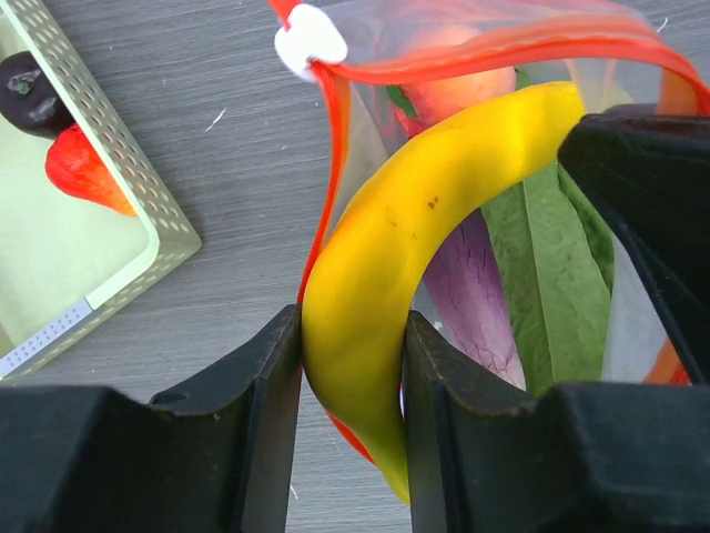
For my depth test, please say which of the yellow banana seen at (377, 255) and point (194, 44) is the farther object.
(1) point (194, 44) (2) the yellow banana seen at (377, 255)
(1)
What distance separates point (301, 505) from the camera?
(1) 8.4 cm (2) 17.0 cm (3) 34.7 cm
(3)
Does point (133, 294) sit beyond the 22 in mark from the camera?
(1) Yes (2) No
(2)
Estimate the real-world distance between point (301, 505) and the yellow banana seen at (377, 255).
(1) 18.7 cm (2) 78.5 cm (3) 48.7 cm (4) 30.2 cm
(4)
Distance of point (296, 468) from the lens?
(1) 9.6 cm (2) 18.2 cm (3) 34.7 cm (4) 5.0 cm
(3)
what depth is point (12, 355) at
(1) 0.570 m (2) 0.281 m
(2)
